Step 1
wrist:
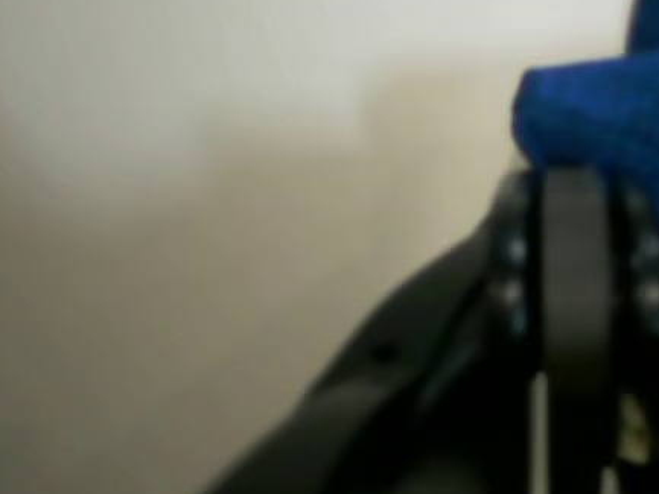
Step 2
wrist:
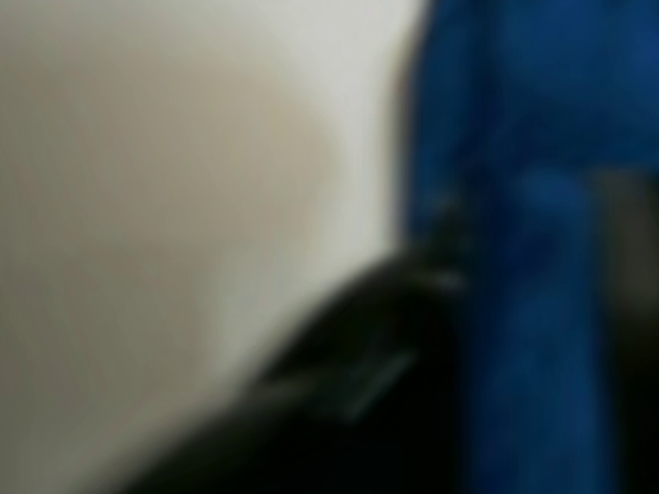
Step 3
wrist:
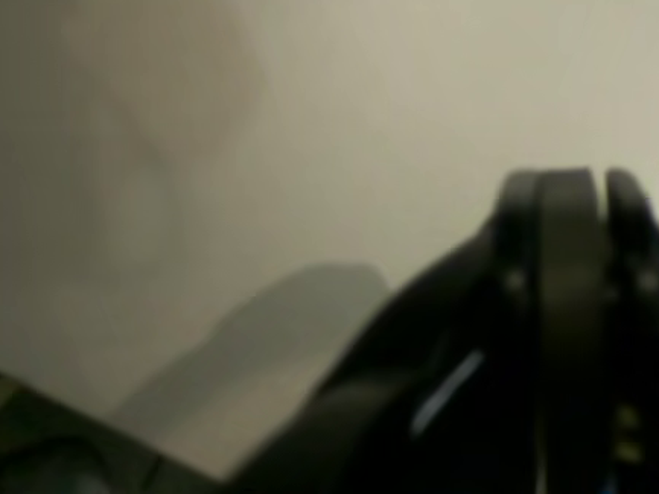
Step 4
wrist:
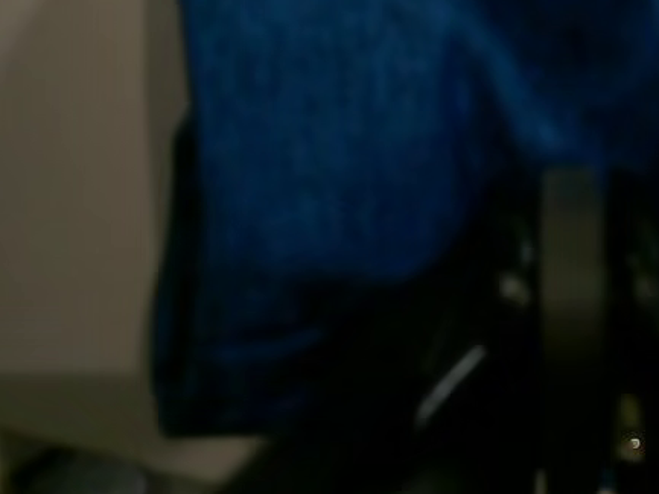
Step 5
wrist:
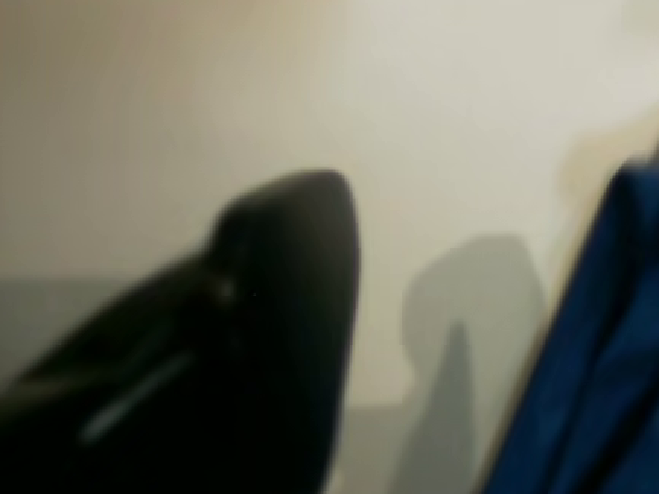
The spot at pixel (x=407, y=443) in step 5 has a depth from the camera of 7.7 inches.
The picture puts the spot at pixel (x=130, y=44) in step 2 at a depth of 7.1 inches.
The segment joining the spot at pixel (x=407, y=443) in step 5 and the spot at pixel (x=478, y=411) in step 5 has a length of 0.7 inches.
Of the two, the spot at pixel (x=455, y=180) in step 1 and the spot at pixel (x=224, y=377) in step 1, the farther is the spot at pixel (x=224, y=377) in step 1.
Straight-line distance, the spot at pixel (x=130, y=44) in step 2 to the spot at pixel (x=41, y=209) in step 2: 1.4 inches.
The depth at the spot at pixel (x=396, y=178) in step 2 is 6.5 inches.
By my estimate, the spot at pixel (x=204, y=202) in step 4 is 4.7 inches from the camera.
